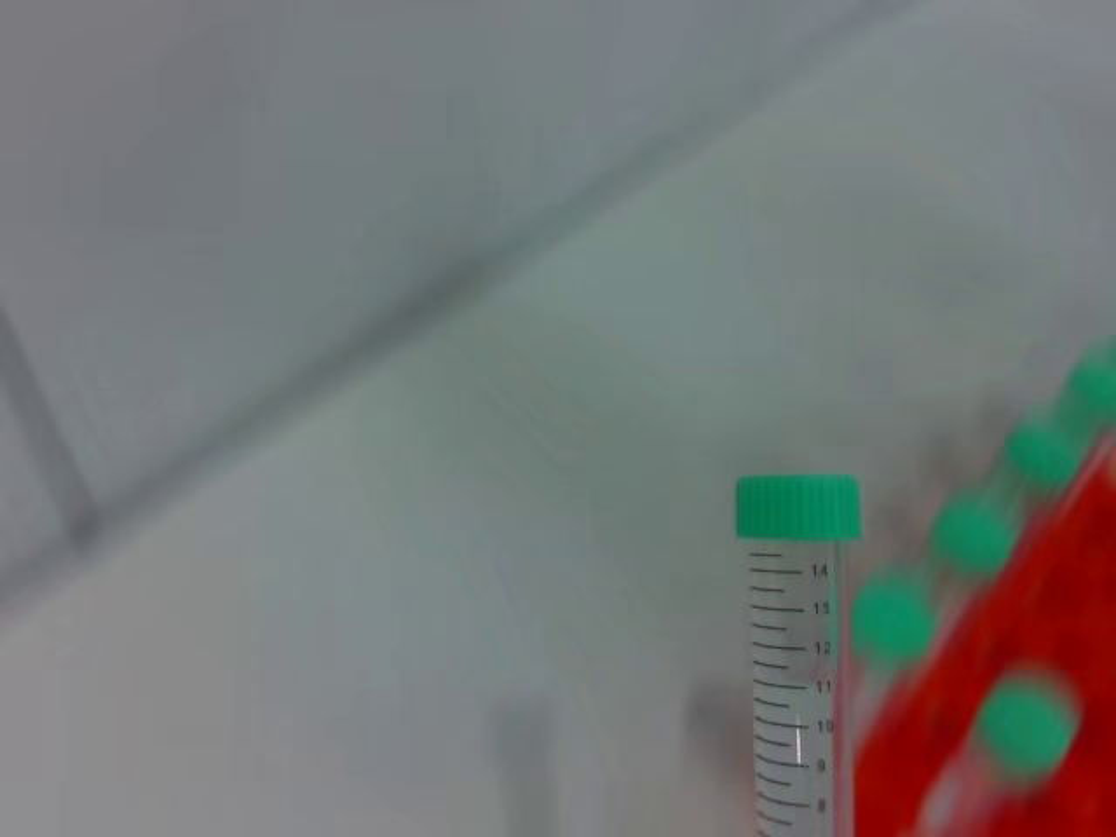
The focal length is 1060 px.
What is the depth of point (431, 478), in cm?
40.2
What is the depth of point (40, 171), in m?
0.31
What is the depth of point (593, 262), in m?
0.47
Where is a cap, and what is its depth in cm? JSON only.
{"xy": [1029, 719], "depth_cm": 23.4}
